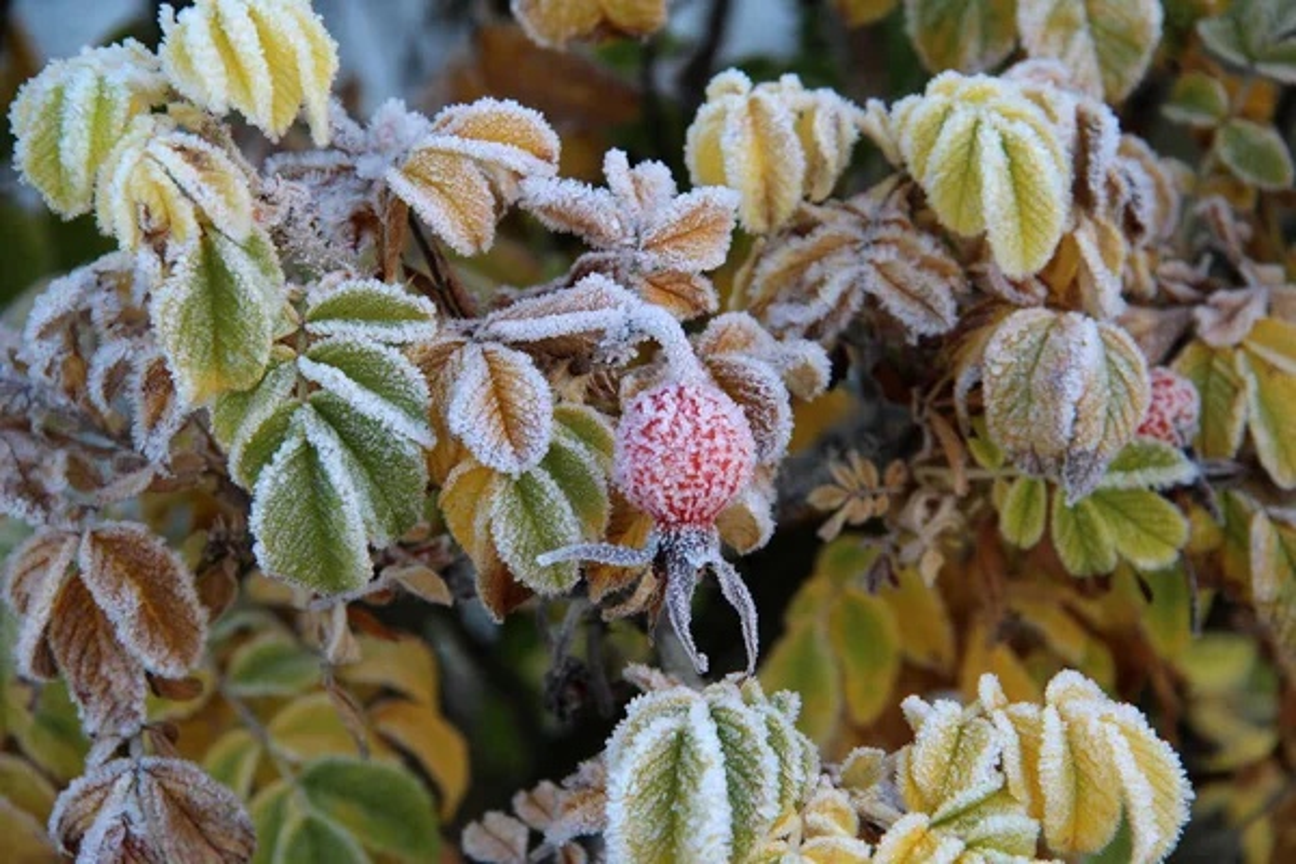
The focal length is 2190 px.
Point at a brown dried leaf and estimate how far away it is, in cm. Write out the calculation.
Location: (145, 597)
Opposite edges: (100, 525), (191, 668)
Apparent size = √((191 - 100)² + (668 - 525)²) = 169 px
Physical size ≈ 2.8 cm
Distance = focal length · physical size / apparent size = 2190 · 2.8 / 169 = 36.3 cm
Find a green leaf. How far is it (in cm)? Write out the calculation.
Location: (219, 314)
Opposite edges: (197, 400), (234, 243)
Apparent size = √((234 - 197)² + (400 - 243)²) = 161 px
Physical size ≈ 2.4 cm
Distance = focal length · physical size / apparent size = 2190 · 2.4 / 161 = 32.6 cm
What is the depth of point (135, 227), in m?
0.32
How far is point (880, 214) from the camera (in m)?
0.39
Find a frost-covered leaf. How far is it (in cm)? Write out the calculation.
Location: (988, 165)
Opposite edges: (927, 85), (1053, 251)
Apparent size = √((1053 - 927)² + (251 - 85)²) = 208 px
Physical size ≈ 3.5 cm
Distance = focal length · physical size / apparent size = 2190 · 3.5 / 208 = 36.9 cm
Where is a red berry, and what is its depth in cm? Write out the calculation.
Location: (683, 452)
Opposite edges: (675, 525), (690, 385)
Apparent size = √((690 - 675)² + (525 - 385)²) = 141 px
Physical size ≈ 2.0 cm
Distance = focal length · physical size / apparent size = 2190 · 2.0 / 141 = 31.1 cm
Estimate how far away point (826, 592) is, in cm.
47.2
